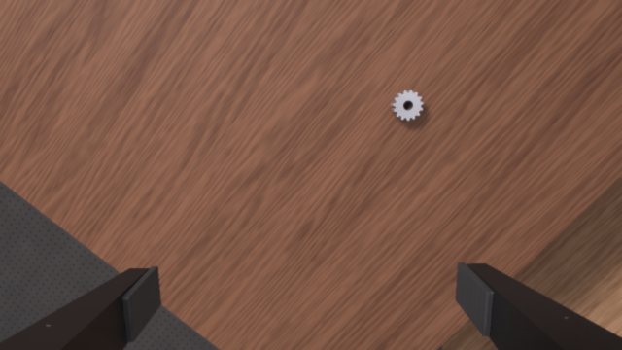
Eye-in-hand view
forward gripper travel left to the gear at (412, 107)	190 millimetres
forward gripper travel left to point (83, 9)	222 millimetres
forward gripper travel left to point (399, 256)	205 millimetres
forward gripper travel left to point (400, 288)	205 millimetres
